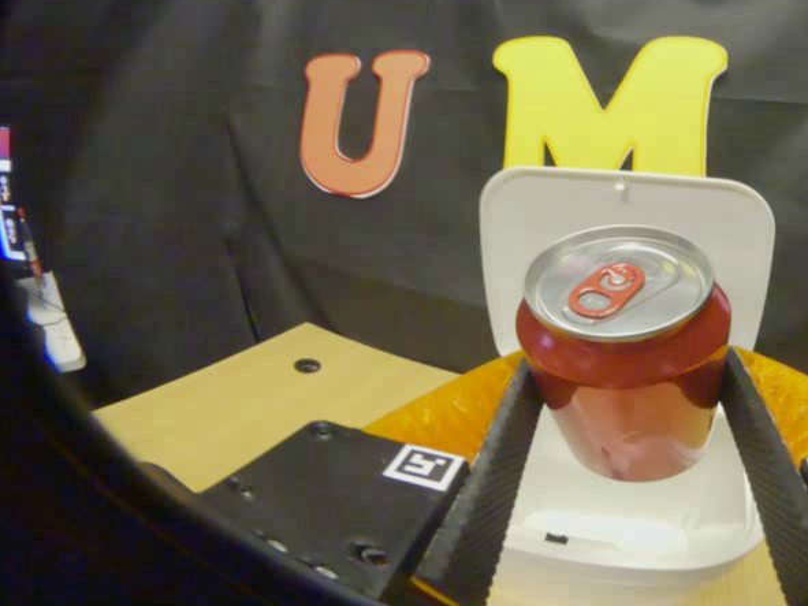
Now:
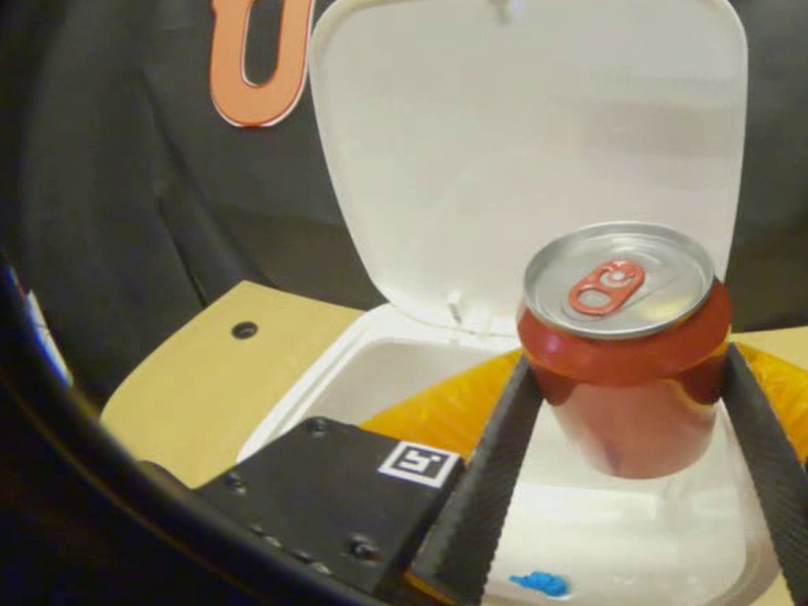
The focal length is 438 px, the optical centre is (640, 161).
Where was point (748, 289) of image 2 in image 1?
hidden
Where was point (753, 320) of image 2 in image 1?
hidden
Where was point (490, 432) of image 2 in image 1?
on the gripper
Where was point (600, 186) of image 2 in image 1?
hidden
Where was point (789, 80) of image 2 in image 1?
out of view
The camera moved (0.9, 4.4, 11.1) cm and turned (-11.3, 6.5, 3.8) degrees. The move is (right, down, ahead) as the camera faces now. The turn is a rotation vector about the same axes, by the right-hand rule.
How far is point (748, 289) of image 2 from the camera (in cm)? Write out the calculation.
In image 1: hidden, so can't triangulate
Estimated depth ~ 56.7 cm
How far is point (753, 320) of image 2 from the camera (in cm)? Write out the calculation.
In image 1: hidden, so can't triangulate
Estimated depth ~ 59.1 cm
